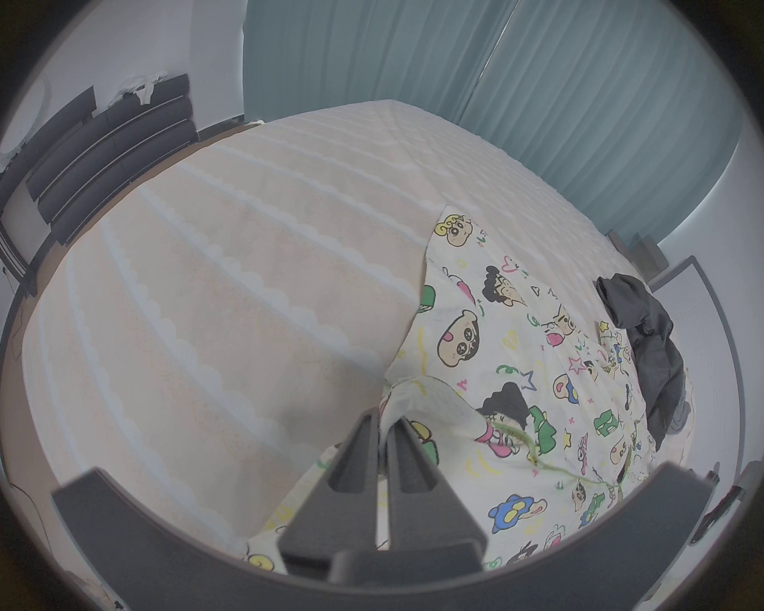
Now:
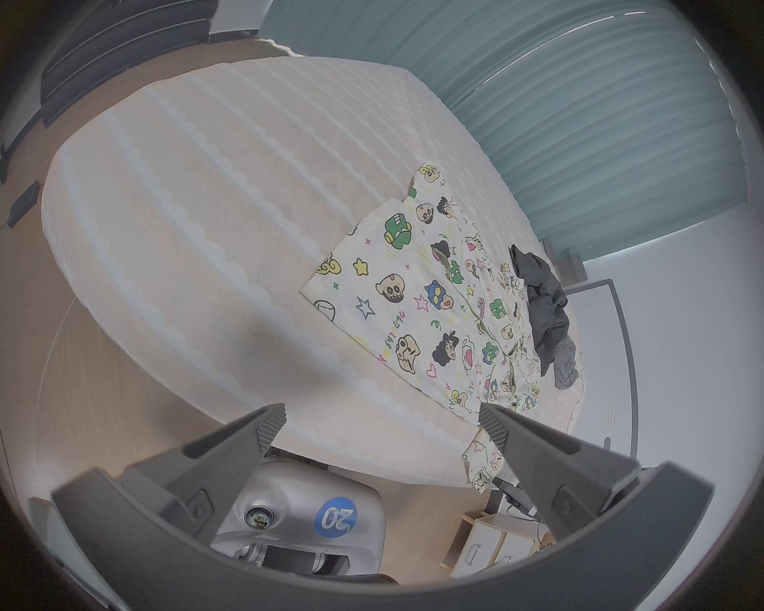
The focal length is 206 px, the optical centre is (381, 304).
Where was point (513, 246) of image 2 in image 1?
[599, 278]
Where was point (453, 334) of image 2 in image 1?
[526, 541]
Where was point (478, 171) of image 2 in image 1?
[518, 185]
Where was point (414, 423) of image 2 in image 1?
out of view
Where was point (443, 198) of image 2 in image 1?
[490, 269]
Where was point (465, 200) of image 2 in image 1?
[522, 243]
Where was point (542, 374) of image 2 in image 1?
[655, 448]
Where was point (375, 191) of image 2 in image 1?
[340, 336]
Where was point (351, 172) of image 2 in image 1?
[286, 314]
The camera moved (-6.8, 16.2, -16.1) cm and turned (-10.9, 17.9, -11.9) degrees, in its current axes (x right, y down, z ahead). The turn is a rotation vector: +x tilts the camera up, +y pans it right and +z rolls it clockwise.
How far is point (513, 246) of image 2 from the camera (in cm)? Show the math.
Same point in image 1: (599, 278)
Lens distortion: too large to triangulate
Estimated depth ≈ 62.7 cm
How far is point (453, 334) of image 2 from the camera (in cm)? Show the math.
Same point in image 1: (526, 541)
Lens distortion: too large to triangulate
Estimated depth ≈ 32.0 cm
